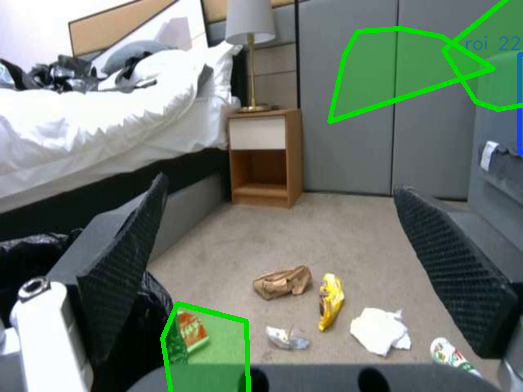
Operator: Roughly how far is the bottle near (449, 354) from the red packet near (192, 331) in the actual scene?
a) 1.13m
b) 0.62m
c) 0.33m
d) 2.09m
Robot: b)
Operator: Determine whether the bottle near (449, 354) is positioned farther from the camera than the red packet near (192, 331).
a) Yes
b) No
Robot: b)
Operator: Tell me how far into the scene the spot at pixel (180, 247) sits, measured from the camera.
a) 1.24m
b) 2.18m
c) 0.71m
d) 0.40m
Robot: a)
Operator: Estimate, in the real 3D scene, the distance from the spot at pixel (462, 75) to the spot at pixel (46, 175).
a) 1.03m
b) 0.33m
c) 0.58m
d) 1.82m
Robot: d)
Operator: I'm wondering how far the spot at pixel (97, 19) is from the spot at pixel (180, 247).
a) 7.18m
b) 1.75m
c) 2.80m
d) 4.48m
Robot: b)
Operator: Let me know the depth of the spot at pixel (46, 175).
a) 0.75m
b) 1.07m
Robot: a)
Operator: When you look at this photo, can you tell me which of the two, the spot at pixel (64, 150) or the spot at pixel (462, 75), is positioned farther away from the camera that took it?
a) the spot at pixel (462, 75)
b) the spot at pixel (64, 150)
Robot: a)
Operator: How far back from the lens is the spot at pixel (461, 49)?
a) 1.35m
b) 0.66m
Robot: a)
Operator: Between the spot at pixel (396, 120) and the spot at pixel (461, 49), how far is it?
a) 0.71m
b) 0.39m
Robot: b)
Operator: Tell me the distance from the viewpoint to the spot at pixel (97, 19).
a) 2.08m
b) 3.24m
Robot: a)
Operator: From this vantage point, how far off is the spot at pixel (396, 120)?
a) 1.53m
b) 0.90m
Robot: a)
